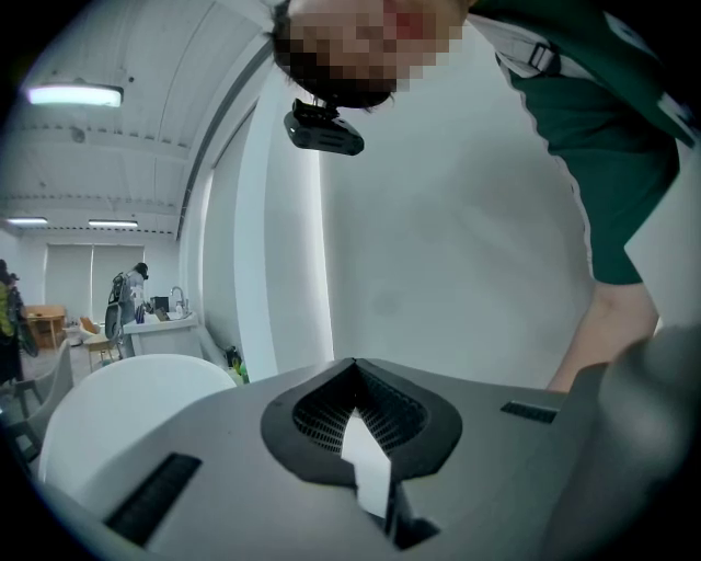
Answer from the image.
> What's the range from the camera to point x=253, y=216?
Roughly 363 millimeters
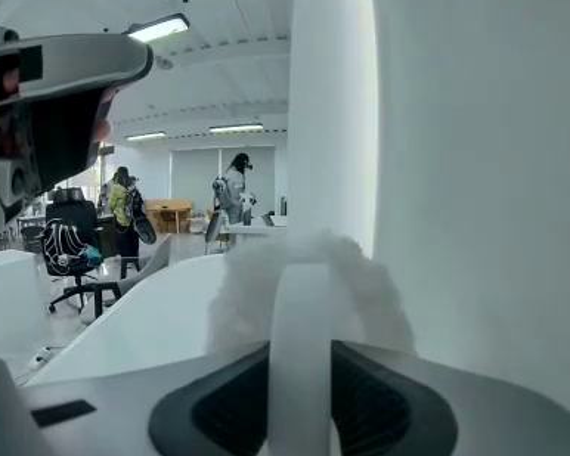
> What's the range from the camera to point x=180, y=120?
Roughly 4324 millimeters
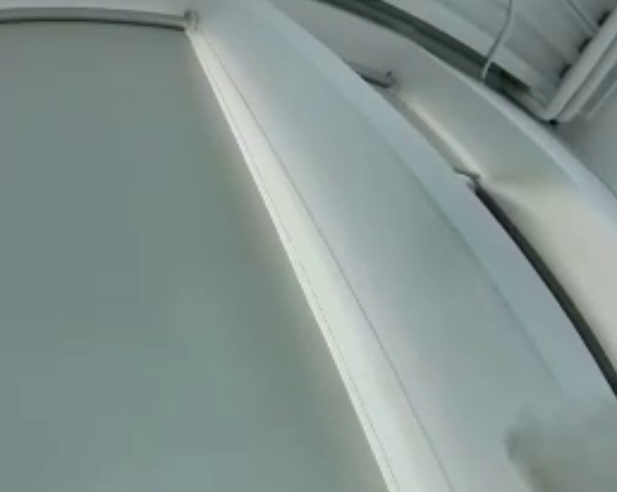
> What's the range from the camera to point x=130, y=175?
Roughly 454 millimeters
